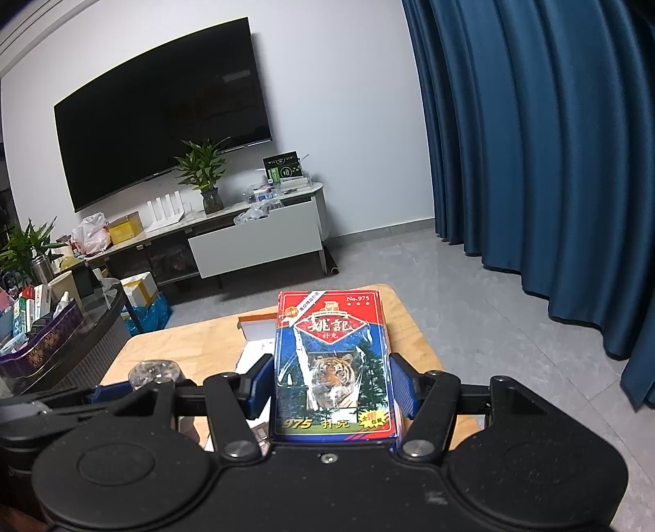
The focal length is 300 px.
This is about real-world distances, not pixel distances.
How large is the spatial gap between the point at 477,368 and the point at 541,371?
0.208 m

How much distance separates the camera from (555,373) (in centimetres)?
69.8

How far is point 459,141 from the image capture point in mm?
1343

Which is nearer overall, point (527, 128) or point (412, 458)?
point (412, 458)

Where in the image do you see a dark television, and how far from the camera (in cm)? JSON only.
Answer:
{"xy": [164, 111], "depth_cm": 130.1}

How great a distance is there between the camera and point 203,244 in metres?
1.297

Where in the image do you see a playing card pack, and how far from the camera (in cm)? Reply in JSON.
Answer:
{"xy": [334, 364], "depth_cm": 13.3}

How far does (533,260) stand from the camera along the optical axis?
1.007 meters

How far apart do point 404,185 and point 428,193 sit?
165 millimetres

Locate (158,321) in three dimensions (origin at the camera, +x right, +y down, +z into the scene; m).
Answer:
(-0.847, 0.167, 1.322)

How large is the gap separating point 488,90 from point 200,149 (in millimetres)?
1329

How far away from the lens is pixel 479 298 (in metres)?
1.138

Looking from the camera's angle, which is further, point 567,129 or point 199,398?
point 567,129

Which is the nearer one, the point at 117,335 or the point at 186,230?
the point at 117,335

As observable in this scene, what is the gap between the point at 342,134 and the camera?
156.0 centimetres

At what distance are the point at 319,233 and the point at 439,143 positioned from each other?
32.32 inches

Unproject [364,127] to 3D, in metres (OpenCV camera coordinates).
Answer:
(0.184, -0.907, 1.548)

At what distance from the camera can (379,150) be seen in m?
1.619

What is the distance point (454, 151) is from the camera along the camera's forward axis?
1.374m
